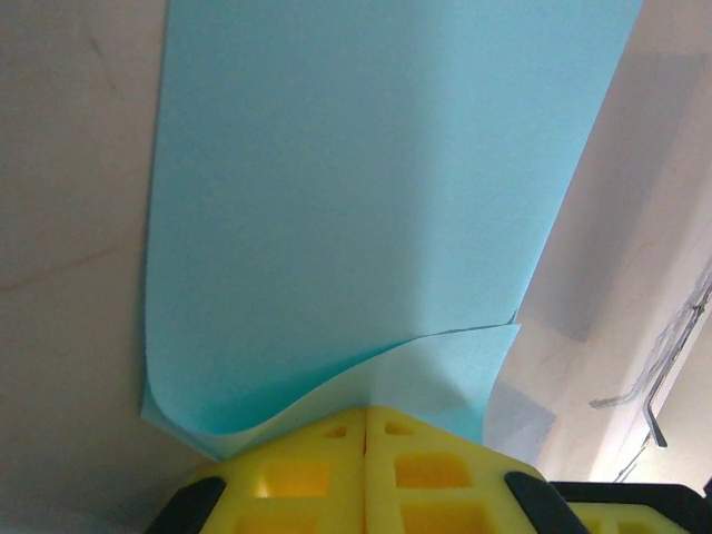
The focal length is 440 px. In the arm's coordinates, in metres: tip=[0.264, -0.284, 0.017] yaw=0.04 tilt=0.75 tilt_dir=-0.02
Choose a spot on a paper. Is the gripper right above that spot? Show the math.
Paper: at (364, 164)
Spot straight below the gripper: (359, 425)
Offset right in the image ≈ 0.001 m
Offset up in the image ≈ 0.057 m
Image right, in the arm's axes = (cos(yaw), sin(yaw)) = (cos(0.04), sin(0.04)) = (0.999, 0.040)
Image up, in the arm's axes = (-sin(yaw), cos(yaw)) = (-0.040, 0.999)
Move = offset right × image right + offset up × image up = 0.001 × (0.999, 0.040) + 0.057 × (-0.040, 0.999) = (-0.001, 0.057) m
Goal = tip + move = (0.264, -0.284) + (-0.001, 0.057) = (0.263, -0.227) m
Distance to move = √((-0.001)² + 0.057²) = 0.057 m
Lined up (within 0.02 m)? 0.057 ≥ 0.02, so no
